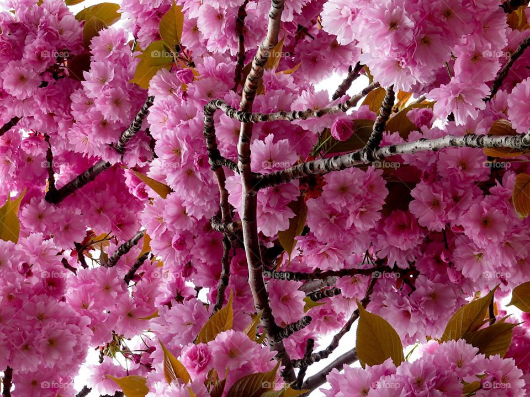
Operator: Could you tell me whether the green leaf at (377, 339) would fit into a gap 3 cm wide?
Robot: no
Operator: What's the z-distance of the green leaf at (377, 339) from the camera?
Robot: 86.1 cm
